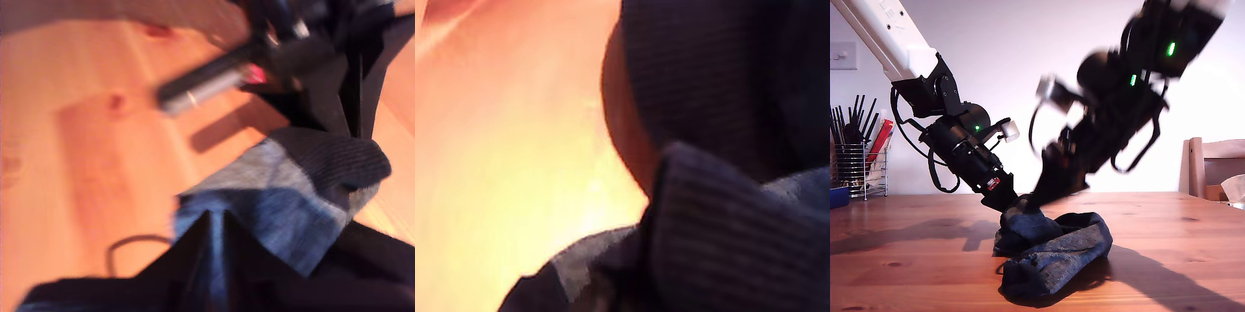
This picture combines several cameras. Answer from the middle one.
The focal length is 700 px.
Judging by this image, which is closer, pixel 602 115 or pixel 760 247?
pixel 760 247

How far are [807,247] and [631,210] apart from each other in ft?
0.20

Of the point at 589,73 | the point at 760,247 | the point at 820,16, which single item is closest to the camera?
the point at 760,247

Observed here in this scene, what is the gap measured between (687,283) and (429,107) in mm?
91

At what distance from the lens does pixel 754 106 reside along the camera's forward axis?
0.506 feet

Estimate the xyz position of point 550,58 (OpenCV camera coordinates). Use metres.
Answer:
(-0.018, -0.024, 0.173)

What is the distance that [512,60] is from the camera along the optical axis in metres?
0.17

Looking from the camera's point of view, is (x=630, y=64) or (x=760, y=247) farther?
(x=630, y=64)

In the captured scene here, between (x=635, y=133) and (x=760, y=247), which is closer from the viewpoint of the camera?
(x=760, y=247)

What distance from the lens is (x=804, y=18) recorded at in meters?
0.15

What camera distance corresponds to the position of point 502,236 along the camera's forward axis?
6.04 inches

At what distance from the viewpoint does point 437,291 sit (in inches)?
5.79

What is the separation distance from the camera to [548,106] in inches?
6.59

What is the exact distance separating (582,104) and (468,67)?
30mm

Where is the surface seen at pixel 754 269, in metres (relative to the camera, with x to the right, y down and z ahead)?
(0.019, 0.016, 0.099)

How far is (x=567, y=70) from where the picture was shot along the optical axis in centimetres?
17.2

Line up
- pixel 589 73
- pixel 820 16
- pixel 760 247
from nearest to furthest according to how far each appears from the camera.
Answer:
pixel 760 247
pixel 820 16
pixel 589 73

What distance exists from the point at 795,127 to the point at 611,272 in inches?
2.29

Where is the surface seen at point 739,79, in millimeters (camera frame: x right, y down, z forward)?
(26, -17, 154)

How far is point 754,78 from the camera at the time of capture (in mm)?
155

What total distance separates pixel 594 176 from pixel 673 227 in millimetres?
65

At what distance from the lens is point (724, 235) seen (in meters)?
0.10

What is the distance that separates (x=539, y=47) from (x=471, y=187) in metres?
0.04
